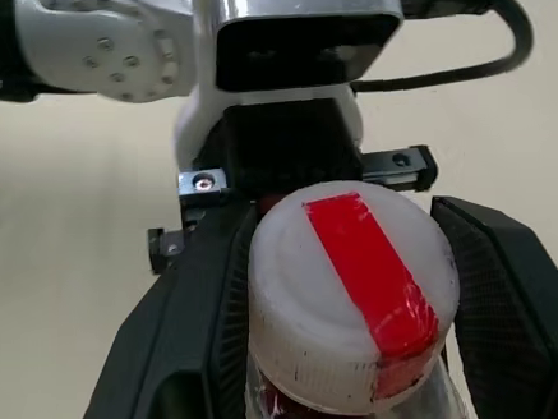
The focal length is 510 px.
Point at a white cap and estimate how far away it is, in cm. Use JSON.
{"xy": [354, 285], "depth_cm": 8.1}
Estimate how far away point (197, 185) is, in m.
0.136
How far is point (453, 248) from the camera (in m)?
0.091
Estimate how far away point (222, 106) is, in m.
0.146
